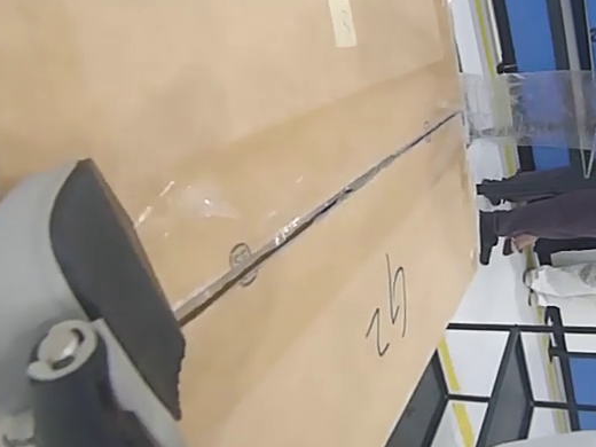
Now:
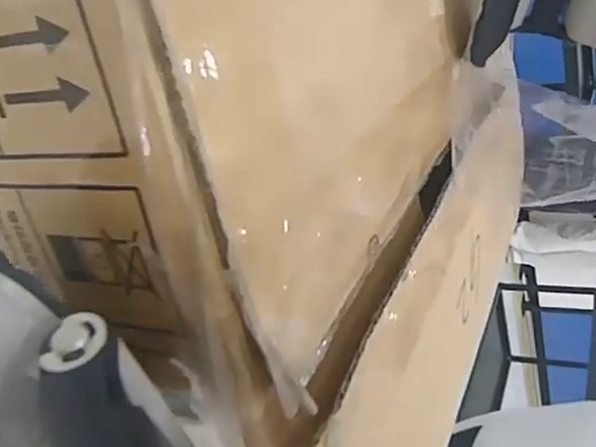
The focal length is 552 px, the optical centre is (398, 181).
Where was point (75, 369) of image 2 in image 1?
on the gripper
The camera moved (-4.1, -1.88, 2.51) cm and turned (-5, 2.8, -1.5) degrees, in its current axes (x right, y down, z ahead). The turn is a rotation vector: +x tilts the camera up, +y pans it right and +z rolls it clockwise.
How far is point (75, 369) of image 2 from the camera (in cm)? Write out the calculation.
Match in image 1: it moves with the camera, so can't triangulate
Depth by eye: about 7.2 cm
